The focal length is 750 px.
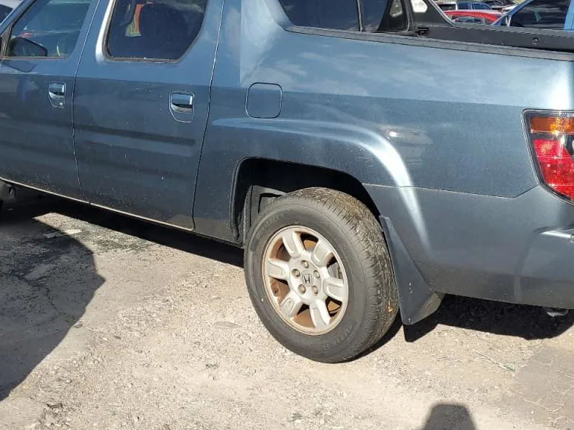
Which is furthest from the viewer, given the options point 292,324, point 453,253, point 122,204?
point 122,204

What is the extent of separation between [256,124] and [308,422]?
51.8 inches

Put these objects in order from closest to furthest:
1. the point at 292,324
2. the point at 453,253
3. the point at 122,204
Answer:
the point at 453,253
the point at 292,324
the point at 122,204

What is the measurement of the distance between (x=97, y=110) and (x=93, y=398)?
1.64 m

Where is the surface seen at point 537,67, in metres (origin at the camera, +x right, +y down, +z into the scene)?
(0.92, -0.54, 2.68)

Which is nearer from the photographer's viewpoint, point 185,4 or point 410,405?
point 410,405

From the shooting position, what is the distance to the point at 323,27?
3.87 meters

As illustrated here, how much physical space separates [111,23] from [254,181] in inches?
54.1

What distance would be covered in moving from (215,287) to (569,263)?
2.26 m

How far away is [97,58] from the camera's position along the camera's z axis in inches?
166

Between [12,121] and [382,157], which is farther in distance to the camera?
[12,121]

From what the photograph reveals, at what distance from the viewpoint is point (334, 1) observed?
4.04 m

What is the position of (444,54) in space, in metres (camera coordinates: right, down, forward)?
(0.62, -0.63, 2.89)

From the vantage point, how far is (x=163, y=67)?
3852mm

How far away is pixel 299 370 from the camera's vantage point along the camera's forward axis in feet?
11.5

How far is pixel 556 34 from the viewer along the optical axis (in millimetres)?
4377

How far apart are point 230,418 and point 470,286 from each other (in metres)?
1.11

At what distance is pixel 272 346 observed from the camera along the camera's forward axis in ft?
12.3

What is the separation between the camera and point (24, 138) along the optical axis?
15.7 ft

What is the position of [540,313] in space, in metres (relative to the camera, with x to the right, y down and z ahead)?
(1.39, 0.54, 4.11)

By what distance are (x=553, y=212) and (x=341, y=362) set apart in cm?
126

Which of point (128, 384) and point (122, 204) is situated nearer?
point (128, 384)

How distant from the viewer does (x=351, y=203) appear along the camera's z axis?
330cm
